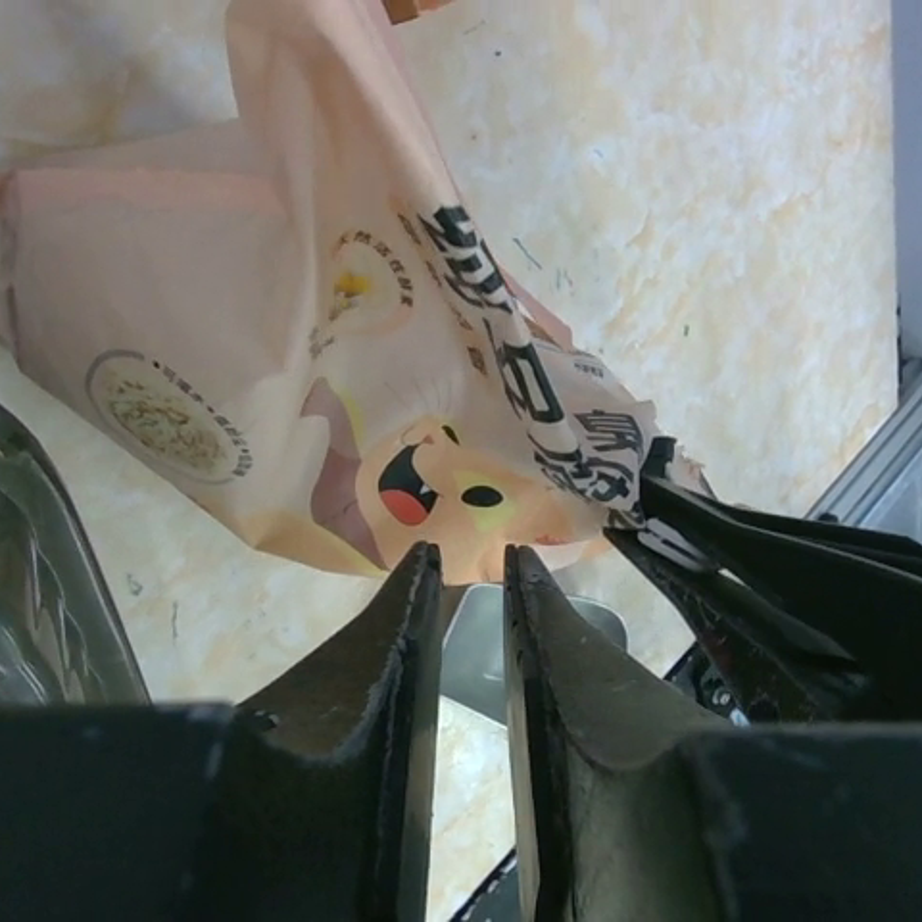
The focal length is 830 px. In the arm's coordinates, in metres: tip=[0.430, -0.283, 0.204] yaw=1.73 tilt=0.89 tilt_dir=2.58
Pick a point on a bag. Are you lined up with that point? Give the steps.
Bag: pixel (258, 360)
Spot straight below the gripper: (229, 456)
Error right in the image ≈ 0.002 m
Error up in the image ≈ 0.028 m
Image right, in the arm's axes = (cos(yaw), sin(yaw)) = (cos(1.73), sin(1.73)) = (-0.159, 0.987)
Image up, in the arm's axes = (-sin(yaw), cos(yaw)) = (-0.987, -0.159)
Move = error right × image right + error up × image up = 0.002 × (-0.159, 0.987) + 0.028 × (-0.987, -0.159) = (-0.028, -0.002) m
Goal = tip + move = (0.430, -0.283) + (-0.028, -0.002) = (0.402, -0.285) m
Distance to move = √((-0.028)² + (-0.002)²) = 0.028 m
Lined up (within 0.02 m)? 0.028 ≥ 0.02, so no
